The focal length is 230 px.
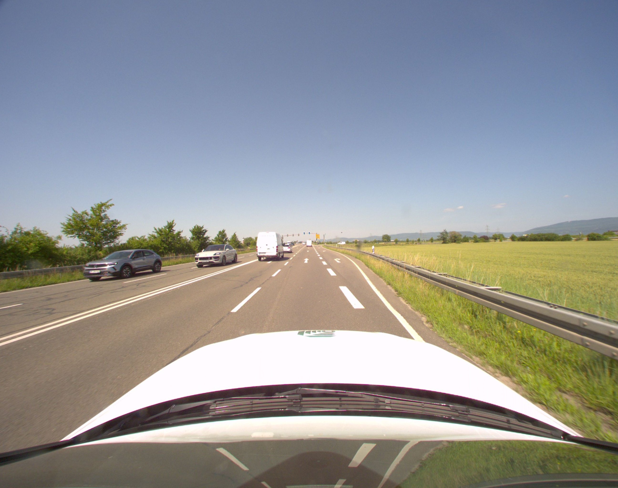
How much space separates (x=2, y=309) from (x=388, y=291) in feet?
35.6

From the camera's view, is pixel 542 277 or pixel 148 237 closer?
pixel 542 277

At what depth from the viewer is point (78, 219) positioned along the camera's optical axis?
20.3 metres

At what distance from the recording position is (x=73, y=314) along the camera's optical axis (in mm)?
5199

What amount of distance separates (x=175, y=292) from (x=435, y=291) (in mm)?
7755

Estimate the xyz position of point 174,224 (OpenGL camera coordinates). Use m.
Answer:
(-19.09, 2.42, -31.83)

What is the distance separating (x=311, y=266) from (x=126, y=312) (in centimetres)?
1110

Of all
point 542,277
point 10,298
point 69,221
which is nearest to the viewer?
point 10,298

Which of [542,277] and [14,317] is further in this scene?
[542,277]

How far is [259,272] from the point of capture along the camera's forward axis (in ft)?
40.6

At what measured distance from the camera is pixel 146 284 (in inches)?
371

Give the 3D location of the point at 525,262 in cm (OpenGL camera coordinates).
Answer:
(1990, -187, -2169)

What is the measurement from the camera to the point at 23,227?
14.2 m

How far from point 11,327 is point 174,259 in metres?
19.8

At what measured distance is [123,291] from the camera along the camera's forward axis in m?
8.09

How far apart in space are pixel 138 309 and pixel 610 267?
90.2 feet

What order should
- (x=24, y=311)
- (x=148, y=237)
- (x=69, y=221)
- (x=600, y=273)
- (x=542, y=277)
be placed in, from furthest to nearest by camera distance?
(x=148, y=237) → (x=69, y=221) → (x=600, y=273) → (x=542, y=277) → (x=24, y=311)

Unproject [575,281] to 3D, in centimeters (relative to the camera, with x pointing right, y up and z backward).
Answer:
(1148, -166, -1013)

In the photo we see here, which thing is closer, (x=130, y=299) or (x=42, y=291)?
(x=130, y=299)

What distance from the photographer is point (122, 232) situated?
22075 mm

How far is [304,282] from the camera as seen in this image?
904cm

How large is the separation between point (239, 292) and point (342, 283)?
370 cm

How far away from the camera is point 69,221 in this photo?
20.2 meters
